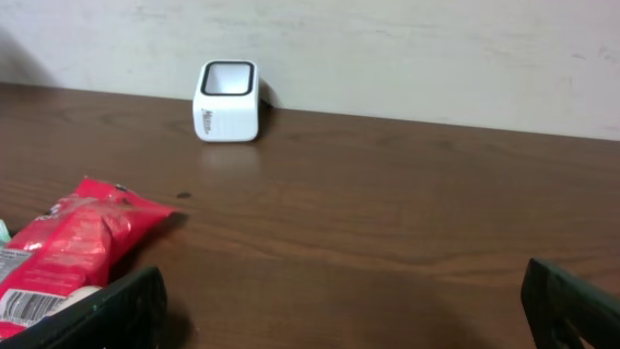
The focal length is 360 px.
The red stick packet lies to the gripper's left.
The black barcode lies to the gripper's left.
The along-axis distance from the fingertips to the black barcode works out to 100 mm.
